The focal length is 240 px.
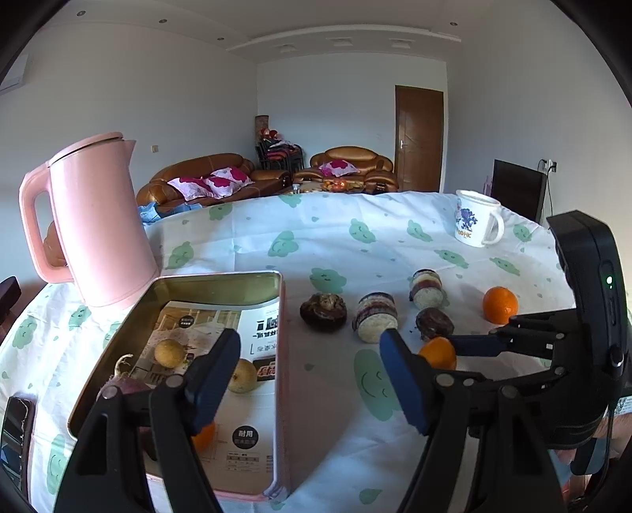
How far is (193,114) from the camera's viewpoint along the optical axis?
2.517 m

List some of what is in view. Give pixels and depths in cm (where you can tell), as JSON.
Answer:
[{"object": "mug", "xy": [476, 223], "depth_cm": 37.3}, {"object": "pink kettle", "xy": [99, 221]}, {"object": "purple fruit", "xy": [126, 385]}, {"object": "tin", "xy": [221, 278], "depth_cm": 23.9}]

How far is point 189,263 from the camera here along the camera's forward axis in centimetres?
35.1

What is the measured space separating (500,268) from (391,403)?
13.05 inches

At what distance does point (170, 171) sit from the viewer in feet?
7.278

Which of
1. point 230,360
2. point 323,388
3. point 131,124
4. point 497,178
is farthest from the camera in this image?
point 131,124

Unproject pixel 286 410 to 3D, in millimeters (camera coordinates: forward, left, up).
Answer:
(142, 15, -94)

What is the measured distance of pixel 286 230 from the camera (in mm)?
414

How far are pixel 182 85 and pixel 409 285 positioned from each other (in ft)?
11.649

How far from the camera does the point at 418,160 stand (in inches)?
144.52

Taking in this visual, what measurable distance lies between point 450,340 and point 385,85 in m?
4.598

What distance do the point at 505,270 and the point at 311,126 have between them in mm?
4422

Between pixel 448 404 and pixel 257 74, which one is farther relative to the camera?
pixel 257 74

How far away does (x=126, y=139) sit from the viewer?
5.596 feet

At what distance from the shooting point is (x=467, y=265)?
32.9 centimetres

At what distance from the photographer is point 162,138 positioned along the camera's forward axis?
7.137 ft

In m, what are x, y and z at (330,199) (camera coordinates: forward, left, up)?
(0.450, -0.040, 0.136)

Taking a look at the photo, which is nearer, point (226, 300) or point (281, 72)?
point (226, 300)
